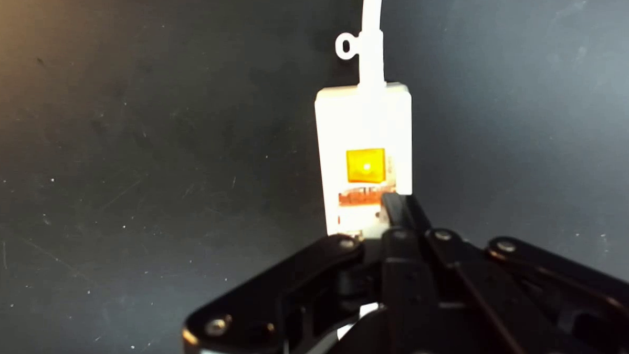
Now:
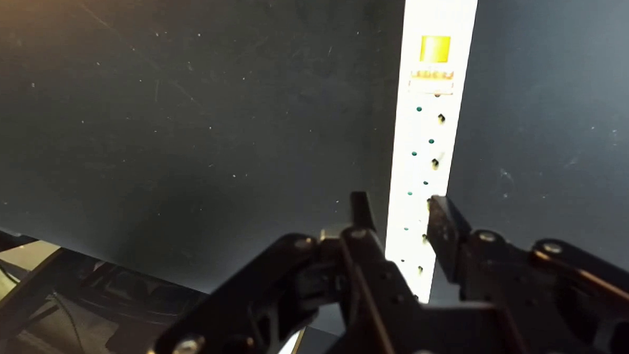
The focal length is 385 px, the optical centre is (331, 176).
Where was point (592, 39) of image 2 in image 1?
[556, 137]
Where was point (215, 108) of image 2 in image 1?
[91, 267]
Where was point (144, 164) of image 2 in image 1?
[3, 348]
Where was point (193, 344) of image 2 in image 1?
on the gripper
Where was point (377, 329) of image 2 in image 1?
on the gripper
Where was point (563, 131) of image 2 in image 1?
[541, 243]
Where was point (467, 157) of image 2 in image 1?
hidden
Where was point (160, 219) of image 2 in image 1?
out of view
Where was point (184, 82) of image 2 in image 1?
[41, 240]
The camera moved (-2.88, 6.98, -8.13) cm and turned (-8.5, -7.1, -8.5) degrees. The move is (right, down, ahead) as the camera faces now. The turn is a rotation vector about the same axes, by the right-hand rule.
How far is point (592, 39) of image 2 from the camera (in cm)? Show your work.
Same point in image 1: (556, 137)
Lens distortion: small
Corrected for the turn = (556, 137) rotated by (8.5, 7.1, 8.5) degrees = (639, 114)
Disparity in y = 114 - 39 = 75 px
Pixels from centre = 114 - 176 = -62 px
Depth = (focal length * move down - pixels from centre * move ahead) / disparity = (385 * 6.98 - (-62) * (-8.13)) / 75 = (2687.3 - 504.06) / 75 = 2183.24 / 75 = 29.1 cm
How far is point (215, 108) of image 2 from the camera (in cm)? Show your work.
Same point in image 1: (91, 267)
Lens distortion: small
Corrected for the turn = (91, 267) rotated by (8.5, 7.1, 8.5) degrees = (150, 175)
Disparity in y = 175 - 108 = 67 px
Pixels from centre = 175 - 176 = -1 px
Depth = (focal length * move down - pixels from centre * move ahead) / disparity = (385 * 6.98 - (-1) * (-8.13)) / 67 = (2687.3 - 8.13) / 67 = 2679.17 / 67 = 40.0 cm
